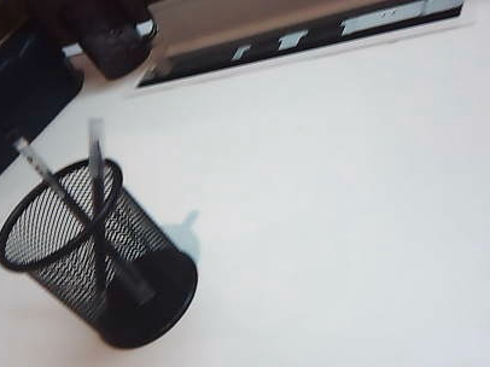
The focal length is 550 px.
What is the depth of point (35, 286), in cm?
46.6
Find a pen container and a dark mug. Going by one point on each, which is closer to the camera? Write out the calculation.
Pen container: at (69, 244), depth ≈ 29.8 cm
Dark mug: at (104, 16), depth ≈ 67.2 cm
Comparison: 29.8 < 67.2
Closer to the camera: pen container
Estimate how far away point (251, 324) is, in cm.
32.7
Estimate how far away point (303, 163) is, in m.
0.410
